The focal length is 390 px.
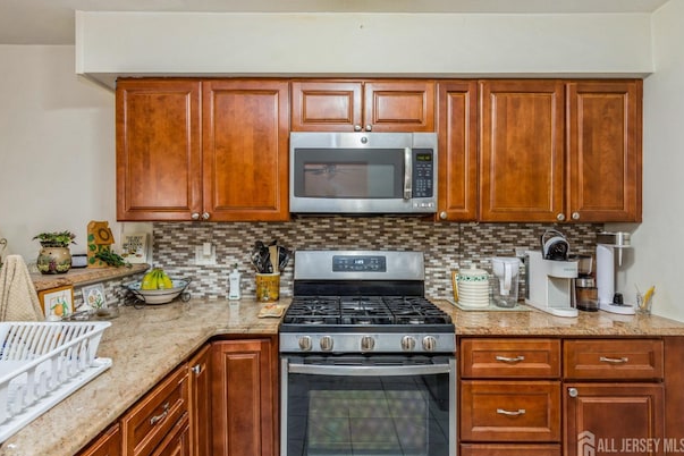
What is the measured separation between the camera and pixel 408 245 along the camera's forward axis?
2369 mm

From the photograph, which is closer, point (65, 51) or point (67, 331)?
point (67, 331)

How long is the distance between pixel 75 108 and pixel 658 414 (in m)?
3.46

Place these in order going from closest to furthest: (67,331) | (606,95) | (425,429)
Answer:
1. (67,331)
2. (425,429)
3. (606,95)

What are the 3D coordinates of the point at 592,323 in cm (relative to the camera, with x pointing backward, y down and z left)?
(-183, 45, -117)

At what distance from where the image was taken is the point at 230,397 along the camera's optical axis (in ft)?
5.66

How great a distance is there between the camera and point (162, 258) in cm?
236

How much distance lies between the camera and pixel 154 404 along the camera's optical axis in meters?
1.20

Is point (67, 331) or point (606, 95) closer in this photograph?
point (67, 331)

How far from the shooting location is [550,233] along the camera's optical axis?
80.8 inches

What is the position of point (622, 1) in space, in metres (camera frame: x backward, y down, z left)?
(-1.89, -1.10, -1.36)

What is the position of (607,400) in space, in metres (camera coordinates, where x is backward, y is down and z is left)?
(-1.74, 0.76, -1.17)

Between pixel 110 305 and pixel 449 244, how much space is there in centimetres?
197

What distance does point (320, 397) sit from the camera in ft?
5.65

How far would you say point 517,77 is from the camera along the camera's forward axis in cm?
202

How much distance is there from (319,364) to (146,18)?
74.8 inches

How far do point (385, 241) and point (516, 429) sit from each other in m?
1.15

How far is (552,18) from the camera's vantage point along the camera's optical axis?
1.99 meters

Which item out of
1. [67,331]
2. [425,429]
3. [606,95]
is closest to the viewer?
[67,331]

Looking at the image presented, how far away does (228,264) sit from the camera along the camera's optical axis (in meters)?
2.36

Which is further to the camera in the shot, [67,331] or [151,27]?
[151,27]

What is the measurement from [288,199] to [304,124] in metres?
0.40

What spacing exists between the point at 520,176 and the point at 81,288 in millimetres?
2299
